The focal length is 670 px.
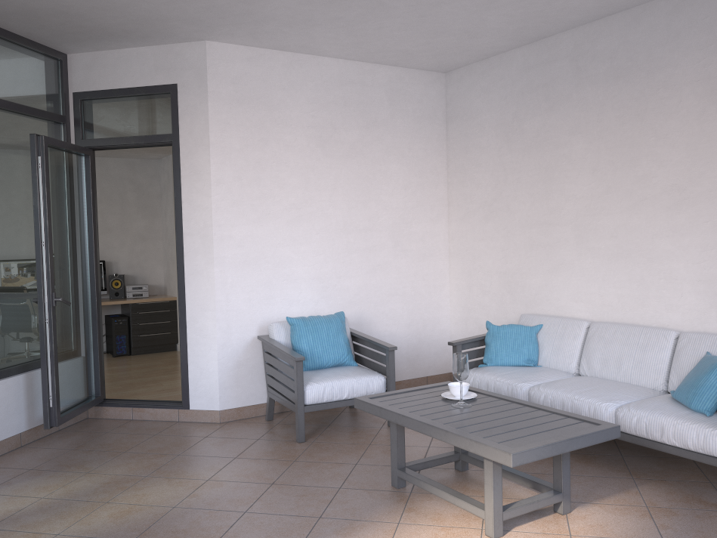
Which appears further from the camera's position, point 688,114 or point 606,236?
point 606,236

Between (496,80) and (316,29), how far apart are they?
1700 millimetres

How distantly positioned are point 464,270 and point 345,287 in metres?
1.16

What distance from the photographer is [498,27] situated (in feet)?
16.0

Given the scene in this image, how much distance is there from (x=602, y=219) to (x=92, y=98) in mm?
3988

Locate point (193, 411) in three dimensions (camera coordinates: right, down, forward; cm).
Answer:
(-128, 110, 519)

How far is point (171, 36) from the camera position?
193 inches

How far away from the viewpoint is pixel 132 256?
948 centimetres

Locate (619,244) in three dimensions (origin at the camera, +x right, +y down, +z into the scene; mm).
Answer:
(1837, -173, 4706)

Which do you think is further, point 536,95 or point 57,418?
point 536,95

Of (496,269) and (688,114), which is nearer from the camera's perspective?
(688,114)

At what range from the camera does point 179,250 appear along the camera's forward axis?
515cm

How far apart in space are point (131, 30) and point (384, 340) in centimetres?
319

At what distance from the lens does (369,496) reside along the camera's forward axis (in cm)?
362

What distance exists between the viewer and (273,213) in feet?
17.5

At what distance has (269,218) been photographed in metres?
5.32

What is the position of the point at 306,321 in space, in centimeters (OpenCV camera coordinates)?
(-40, 40, 509)

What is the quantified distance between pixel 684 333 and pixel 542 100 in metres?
2.12

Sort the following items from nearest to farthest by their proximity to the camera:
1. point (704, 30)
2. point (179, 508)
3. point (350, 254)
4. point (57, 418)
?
point (179, 508)
point (704, 30)
point (57, 418)
point (350, 254)

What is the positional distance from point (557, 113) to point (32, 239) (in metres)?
4.03

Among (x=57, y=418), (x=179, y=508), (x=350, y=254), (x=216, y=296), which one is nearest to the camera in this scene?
(x=179, y=508)

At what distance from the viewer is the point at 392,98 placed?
5.91 meters

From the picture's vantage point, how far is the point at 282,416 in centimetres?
529
